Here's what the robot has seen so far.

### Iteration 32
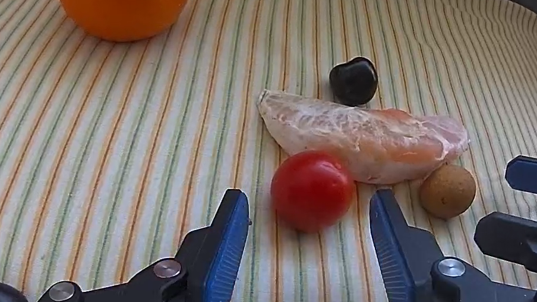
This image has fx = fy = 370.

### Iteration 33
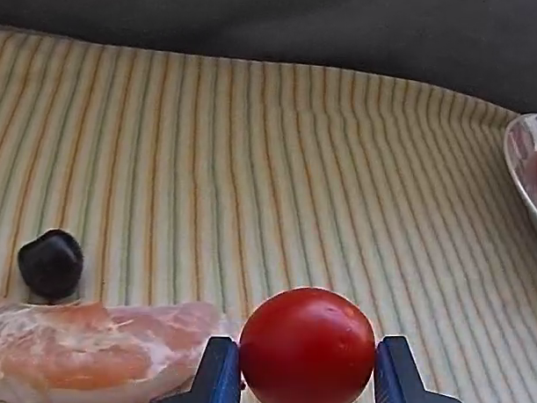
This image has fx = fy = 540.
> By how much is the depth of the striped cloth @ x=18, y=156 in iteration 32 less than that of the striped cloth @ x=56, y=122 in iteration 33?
12.5 centimetres.
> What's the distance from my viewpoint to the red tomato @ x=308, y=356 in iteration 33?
Around 10.9 centimetres.
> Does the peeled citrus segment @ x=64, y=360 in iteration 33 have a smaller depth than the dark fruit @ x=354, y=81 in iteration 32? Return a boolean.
True
